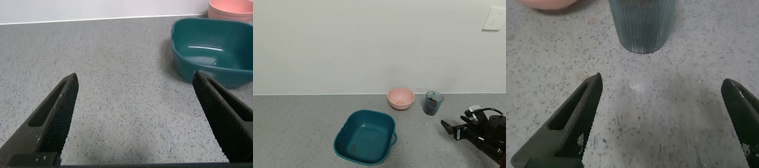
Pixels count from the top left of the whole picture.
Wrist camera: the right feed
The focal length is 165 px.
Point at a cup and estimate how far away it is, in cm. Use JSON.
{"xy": [642, 21], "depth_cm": 18.1}
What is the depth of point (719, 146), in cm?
17.2
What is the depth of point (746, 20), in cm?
26.7
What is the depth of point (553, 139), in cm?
6.9
